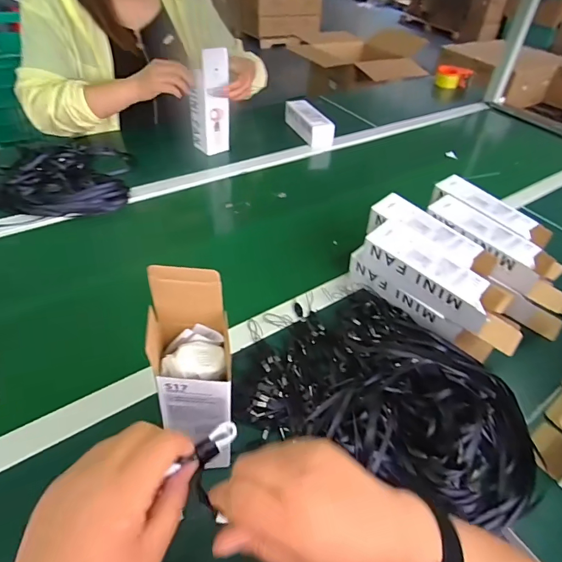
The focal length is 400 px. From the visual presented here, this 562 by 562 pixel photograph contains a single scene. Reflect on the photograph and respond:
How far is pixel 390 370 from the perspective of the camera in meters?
0.510

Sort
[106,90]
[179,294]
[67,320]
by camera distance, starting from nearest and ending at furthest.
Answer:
1. [179,294]
2. [67,320]
3. [106,90]

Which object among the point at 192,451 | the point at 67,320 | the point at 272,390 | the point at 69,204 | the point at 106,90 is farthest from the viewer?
the point at 106,90

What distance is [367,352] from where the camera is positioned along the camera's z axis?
0.571 metres

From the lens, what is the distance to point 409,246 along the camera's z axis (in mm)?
579

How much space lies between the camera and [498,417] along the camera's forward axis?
1.647 ft

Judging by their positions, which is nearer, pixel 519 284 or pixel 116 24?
pixel 519 284

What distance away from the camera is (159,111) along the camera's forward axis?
1111mm

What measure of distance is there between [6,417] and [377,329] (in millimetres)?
525

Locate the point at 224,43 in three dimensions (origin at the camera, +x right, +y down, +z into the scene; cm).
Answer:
(-16.1, -68.3, 110.5)

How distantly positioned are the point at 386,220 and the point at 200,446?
0.451 meters

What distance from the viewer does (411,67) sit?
1.950 metres

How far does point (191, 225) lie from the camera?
1.107 metres

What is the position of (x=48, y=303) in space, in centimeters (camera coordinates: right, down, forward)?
(-36.2, 3.3, 65.1)

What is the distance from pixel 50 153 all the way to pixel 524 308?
99.5 cm

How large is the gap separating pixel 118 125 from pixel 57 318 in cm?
64.8

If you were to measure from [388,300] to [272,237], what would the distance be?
630 mm

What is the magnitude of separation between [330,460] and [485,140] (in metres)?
1.554

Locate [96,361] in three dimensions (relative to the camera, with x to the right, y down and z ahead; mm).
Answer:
(-292, 128, 669)

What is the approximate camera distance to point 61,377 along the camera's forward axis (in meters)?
0.633

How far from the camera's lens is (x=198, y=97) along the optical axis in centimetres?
93.0

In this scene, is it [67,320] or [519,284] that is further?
[67,320]
